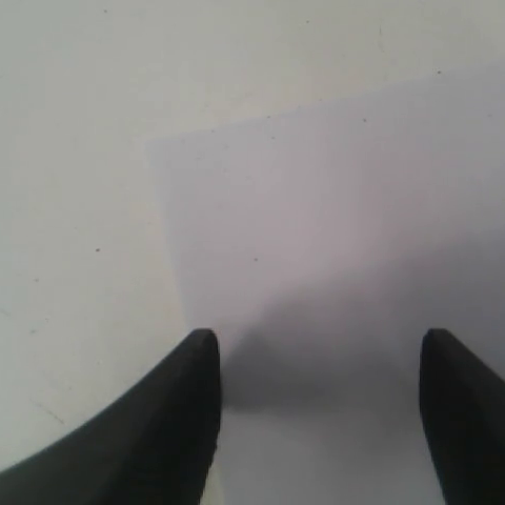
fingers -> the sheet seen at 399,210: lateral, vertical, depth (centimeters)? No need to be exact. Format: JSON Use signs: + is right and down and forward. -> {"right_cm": 2, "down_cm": -3, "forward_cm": 3}
